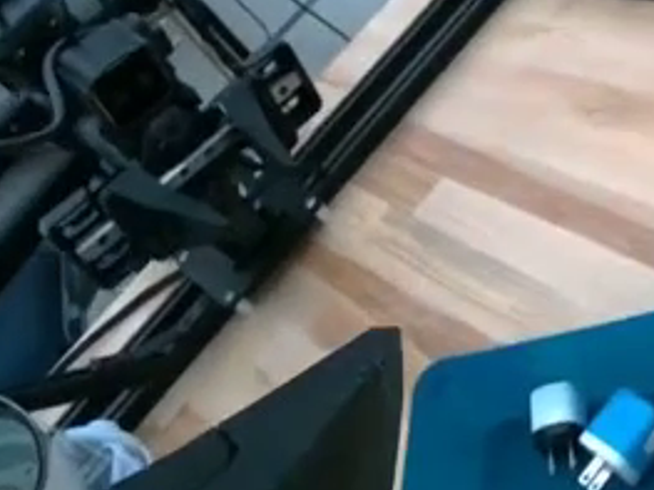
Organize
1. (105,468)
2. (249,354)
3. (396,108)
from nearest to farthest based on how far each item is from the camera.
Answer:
(105,468) → (249,354) → (396,108)

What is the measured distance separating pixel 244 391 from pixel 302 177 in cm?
21.2

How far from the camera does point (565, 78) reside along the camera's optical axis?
66.3cm

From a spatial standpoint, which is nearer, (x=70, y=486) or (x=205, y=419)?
(x=70, y=486)

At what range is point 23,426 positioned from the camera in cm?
58.9

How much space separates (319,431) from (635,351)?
0.390 m

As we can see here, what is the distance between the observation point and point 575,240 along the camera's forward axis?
1.824ft

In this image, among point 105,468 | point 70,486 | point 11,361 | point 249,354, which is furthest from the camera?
point 11,361

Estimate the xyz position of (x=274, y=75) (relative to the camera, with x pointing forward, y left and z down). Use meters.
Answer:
(0.531, 0.031, -0.108)

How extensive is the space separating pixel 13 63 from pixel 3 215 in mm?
564

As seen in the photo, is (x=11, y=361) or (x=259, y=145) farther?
(x=11, y=361)

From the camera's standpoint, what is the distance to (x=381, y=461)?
0.310ft

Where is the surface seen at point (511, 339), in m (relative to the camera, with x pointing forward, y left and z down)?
(0.541, -0.126, 0.065)

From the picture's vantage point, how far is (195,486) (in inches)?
2.69

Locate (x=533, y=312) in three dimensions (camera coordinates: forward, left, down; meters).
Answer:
(0.543, -0.142, 0.047)

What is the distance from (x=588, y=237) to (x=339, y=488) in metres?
0.502

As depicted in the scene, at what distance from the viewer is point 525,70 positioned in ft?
2.303

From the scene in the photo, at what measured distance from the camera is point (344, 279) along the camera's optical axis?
691 mm

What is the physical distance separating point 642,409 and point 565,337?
5.7 cm

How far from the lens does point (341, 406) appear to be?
8.2cm

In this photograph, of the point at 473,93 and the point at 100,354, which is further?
the point at 100,354

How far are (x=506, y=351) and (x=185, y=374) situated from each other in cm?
37.2

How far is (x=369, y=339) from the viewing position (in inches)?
4.08
